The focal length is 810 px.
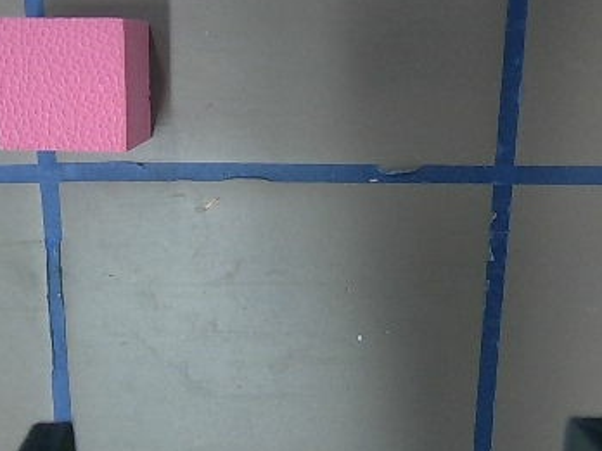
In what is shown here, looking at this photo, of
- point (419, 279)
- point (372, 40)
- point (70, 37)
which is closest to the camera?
point (70, 37)

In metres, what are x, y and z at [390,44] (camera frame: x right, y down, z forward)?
(0.044, -0.091, 0.409)

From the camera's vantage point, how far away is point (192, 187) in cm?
42.8

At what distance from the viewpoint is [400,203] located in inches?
16.85

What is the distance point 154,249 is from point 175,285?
0.076 feet

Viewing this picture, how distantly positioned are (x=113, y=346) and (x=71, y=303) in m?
0.034

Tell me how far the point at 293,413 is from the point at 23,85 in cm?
23.1

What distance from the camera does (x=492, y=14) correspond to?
15.92 inches

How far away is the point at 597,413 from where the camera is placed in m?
0.455

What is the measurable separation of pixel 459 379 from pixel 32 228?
0.249m

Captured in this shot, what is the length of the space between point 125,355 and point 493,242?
21.1 cm

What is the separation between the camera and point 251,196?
429mm

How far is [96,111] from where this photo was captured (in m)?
0.358

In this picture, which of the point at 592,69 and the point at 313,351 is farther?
the point at 313,351

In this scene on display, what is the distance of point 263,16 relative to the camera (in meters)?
0.406

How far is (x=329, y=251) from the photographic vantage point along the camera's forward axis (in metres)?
0.435

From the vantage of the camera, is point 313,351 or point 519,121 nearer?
point 519,121

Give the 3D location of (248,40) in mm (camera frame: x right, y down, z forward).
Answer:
(-27, -93, 409)

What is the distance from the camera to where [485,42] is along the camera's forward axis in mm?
408

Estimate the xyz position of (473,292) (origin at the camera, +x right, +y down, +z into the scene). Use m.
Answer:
(0.092, 0.036, 0.439)

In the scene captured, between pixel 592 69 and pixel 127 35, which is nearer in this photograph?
pixel 127 35

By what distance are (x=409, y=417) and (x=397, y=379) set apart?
24mm

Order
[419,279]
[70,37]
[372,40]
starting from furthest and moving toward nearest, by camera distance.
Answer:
[419,279]
[372,40]
[70,37]
